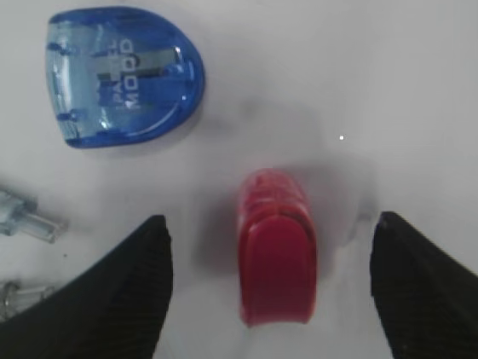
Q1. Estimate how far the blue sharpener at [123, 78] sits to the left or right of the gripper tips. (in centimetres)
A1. 3.8cm left

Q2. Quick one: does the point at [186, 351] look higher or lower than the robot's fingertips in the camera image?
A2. lower

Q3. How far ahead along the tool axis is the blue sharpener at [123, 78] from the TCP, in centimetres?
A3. 0.8cm

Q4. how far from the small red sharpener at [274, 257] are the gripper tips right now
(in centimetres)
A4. 2.2cm

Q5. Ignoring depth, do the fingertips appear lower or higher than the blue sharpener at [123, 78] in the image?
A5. lower

